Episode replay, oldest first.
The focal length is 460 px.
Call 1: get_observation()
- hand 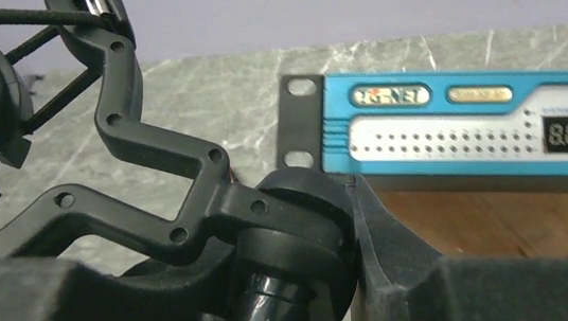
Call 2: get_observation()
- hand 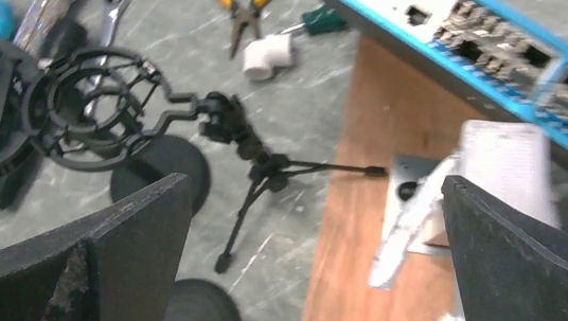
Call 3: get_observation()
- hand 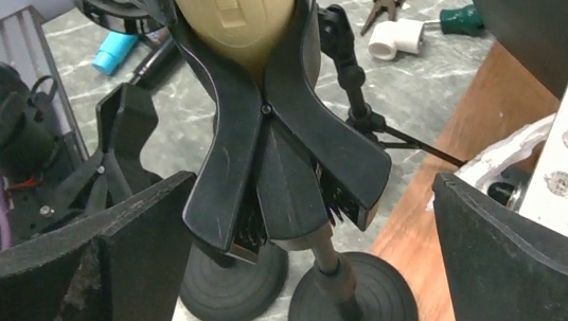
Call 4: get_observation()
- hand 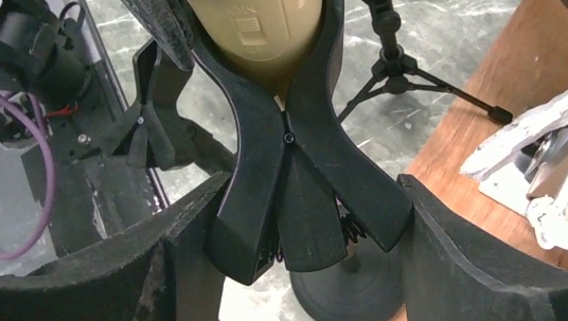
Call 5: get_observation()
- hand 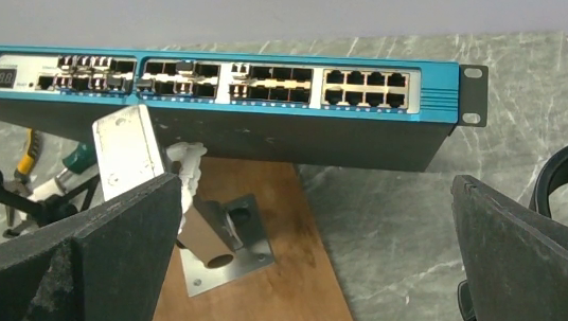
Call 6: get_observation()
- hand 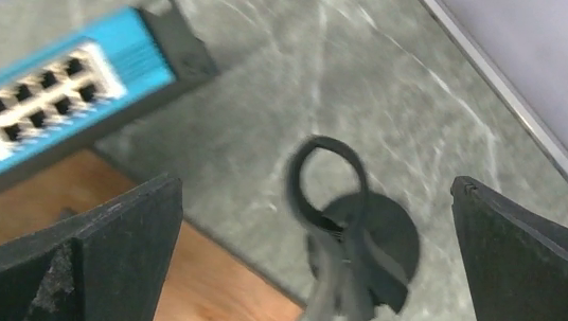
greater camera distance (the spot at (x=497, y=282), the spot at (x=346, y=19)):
The spot at (x=346, y=19)
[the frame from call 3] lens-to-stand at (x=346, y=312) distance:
0.374 metres
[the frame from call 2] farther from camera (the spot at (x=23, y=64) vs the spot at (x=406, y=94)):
The spot at (x=406, y=94)
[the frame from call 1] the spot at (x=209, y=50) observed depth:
0.642 metres
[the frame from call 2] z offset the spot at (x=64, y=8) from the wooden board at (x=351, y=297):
0.157 metres
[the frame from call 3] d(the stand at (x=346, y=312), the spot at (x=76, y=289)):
0.315 metres
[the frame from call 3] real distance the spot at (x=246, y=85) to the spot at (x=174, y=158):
0.434 metres
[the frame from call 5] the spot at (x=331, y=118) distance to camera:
0.313 metres
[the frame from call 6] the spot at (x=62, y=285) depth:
0.091 metres
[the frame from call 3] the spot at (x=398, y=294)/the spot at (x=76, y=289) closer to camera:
The spot at (x=76, y=289)
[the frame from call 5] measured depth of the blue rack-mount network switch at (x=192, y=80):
0.337 metres
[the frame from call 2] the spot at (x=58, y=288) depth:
0.085 metres
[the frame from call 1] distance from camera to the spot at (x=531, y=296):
0.031 metres
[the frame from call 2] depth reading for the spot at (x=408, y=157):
0.485 metres
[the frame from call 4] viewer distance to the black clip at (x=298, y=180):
0.119 metres
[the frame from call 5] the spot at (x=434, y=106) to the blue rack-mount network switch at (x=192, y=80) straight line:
0.172 metres
